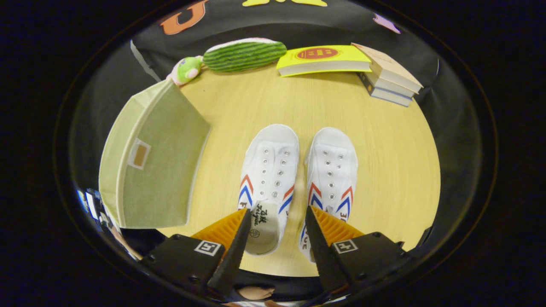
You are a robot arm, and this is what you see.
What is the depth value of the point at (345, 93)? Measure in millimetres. ~305 mm
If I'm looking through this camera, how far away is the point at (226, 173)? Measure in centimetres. ~24.2 cm
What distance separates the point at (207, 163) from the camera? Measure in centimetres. ~25.4 cm
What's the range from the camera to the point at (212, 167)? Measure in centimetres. ~24.9 cm
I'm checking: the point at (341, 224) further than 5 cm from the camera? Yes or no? yes
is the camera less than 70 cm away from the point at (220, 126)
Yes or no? yes
